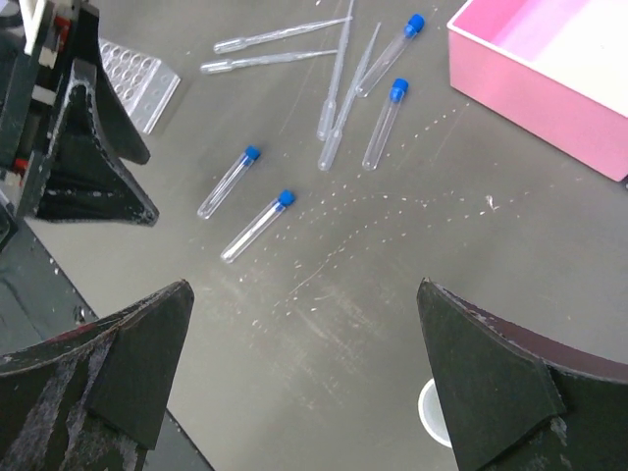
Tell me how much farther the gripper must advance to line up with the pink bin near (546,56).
22.5cm.
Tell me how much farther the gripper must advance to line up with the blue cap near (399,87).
23.3cm.
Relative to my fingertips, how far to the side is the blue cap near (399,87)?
Right by 7.9cm.
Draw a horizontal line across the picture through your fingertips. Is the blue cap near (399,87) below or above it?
Above.
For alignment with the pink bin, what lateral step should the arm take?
Right by 18.9cm.
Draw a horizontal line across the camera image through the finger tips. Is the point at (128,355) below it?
Yes.
